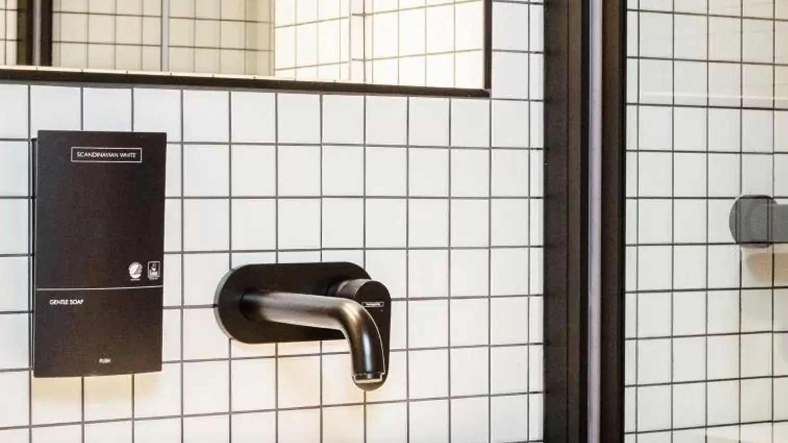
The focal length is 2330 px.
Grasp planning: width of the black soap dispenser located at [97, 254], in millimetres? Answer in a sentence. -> The width across the black soap dispenser located at [97, 254] works out to 115 millimetres.
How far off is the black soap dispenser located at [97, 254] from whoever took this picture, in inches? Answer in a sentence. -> The black soap dispenser located at [97, 254] sits 82.0 inches from the camera.
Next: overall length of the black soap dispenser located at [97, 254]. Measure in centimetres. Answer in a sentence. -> Measured end to end, the black soap dispenser located at [97, 254] is approximately 21.5 centimetres.
